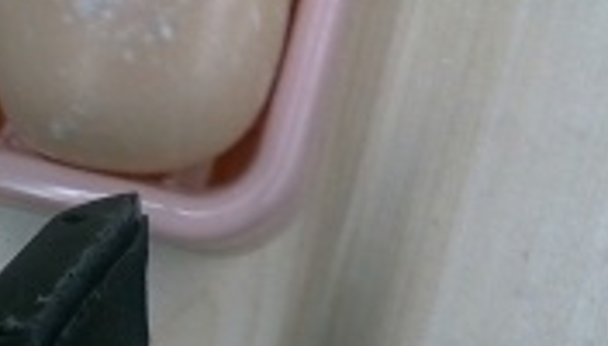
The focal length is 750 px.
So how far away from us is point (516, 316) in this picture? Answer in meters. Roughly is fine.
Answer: The camera is 0.16 meters from point (516, 316).
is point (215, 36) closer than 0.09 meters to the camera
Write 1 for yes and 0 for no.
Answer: 0
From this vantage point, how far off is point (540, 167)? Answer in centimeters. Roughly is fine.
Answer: Depth: 17 centimeters.
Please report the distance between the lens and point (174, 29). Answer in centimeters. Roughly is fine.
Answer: Roughly 13 centimeters from the viewpoint.
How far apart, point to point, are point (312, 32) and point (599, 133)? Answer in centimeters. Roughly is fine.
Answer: Best guess: 7 centimeters.
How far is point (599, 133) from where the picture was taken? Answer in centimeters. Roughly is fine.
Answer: Point (599, 133) sits about 17 centimeters away.
